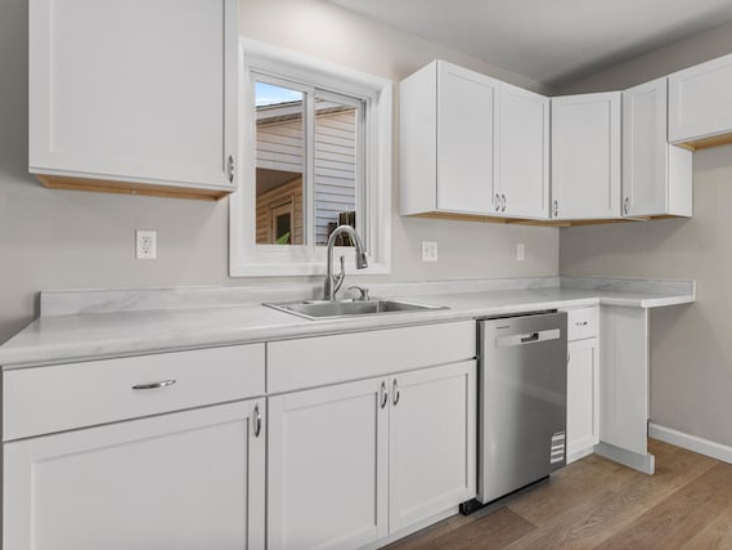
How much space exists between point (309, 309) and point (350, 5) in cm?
158

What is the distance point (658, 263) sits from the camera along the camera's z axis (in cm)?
267

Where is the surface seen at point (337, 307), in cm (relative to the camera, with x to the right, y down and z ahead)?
(-13, 15, 202)

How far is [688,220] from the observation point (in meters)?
2.53

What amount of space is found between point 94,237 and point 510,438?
1.91 m

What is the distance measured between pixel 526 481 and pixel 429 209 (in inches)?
54.8

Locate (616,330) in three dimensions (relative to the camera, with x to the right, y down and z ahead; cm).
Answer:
(137, 30, 232)

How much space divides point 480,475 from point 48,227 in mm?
1977

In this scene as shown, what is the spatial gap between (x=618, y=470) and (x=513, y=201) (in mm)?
1569

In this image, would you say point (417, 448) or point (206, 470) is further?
point (417, 448)

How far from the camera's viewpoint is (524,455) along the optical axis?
76.3 inches

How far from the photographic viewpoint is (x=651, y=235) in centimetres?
271

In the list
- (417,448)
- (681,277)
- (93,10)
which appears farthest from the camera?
(681,277)

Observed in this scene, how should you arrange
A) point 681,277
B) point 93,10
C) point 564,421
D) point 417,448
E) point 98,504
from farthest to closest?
point 681,277
point 564,421
point 417,448
point 93,10
point 98,504

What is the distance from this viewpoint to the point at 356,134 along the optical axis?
2428 millimetres

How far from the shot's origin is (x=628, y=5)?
218 centimetres

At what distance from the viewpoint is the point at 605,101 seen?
260cm

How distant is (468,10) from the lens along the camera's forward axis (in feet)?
7.32

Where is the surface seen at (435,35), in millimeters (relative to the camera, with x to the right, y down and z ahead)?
(407, -1401, 2479)

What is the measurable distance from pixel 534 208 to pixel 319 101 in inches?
56.1

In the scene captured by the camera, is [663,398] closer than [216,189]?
No

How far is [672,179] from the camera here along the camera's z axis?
239cm

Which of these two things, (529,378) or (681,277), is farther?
(681,277)
